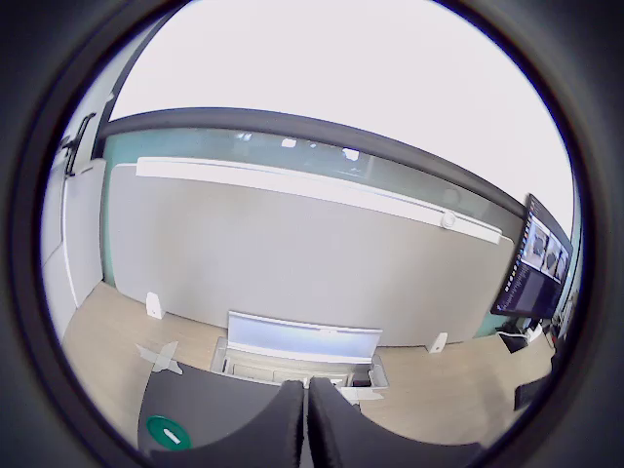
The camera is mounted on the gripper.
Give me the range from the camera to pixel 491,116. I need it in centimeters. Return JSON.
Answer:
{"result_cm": 39.7}
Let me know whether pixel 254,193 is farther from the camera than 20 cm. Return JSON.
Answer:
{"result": true}
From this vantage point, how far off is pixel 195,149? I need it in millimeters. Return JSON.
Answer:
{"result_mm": 425}
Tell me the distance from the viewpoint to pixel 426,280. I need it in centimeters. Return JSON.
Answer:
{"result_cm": 51.7}
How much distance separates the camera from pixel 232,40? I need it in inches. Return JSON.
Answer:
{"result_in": 12.8}
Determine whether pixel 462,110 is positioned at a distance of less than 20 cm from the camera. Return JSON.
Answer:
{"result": false}
